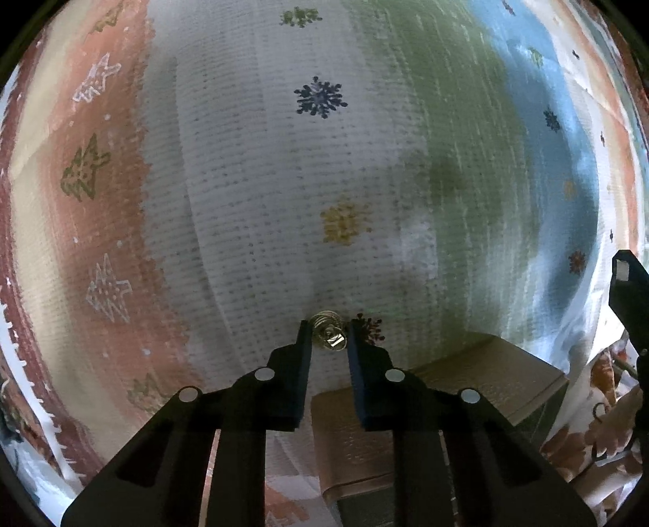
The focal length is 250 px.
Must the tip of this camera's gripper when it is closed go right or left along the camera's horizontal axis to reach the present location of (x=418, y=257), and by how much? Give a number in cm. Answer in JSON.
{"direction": "right", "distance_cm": 4.5}

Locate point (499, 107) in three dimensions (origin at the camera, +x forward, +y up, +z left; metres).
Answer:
(0.102, 0.100, -0.106)

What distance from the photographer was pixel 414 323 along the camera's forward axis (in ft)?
0.411

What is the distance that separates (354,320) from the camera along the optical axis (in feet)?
0.387

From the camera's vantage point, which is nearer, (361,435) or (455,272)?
(361,435)

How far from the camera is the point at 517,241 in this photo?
12.5 cm

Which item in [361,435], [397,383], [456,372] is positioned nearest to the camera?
[397,383]

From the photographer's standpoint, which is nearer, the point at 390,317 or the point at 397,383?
the point at 397,383

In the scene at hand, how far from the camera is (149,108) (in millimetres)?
80

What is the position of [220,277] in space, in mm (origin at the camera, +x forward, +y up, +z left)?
(104, -4, 48)

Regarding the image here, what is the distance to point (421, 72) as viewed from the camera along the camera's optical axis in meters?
0.094

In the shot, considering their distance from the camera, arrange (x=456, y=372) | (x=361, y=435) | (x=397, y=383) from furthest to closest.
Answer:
(x=456, y=372) > (x=361, y=435) > (x=397, y=383)

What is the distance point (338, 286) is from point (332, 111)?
8.0cm

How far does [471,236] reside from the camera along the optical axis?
119mm

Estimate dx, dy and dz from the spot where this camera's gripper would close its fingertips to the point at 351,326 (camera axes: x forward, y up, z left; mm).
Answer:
(-19, 8, -11)

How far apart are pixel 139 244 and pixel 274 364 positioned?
3.34 inches

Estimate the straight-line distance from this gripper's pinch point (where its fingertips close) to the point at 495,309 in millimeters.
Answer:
109

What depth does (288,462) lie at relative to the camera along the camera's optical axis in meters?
0.135

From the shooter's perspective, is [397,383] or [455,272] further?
[455,272]

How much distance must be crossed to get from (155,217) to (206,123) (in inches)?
1.91

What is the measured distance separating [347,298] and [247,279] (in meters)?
0.047

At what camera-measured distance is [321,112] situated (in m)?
0.095

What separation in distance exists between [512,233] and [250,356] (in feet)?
0.545

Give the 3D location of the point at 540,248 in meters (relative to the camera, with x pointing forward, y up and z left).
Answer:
(0.129, 0.014, -0.152)

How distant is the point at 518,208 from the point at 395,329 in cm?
10.9

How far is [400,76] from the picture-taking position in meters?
0.094

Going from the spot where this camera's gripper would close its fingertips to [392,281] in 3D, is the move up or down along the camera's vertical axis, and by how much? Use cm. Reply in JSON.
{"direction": "up", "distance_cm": 2.8}
